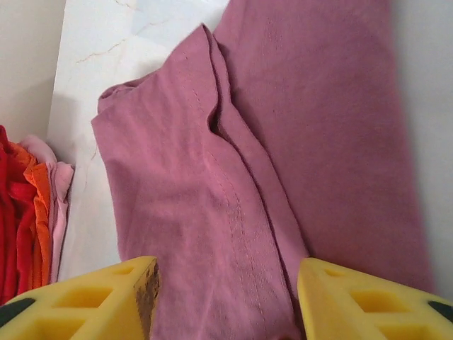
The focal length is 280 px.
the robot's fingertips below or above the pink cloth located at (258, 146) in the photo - Below
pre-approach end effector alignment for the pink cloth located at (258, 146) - Right 1 centimeter, then up 3 centimeters
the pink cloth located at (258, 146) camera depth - 11 centimeters
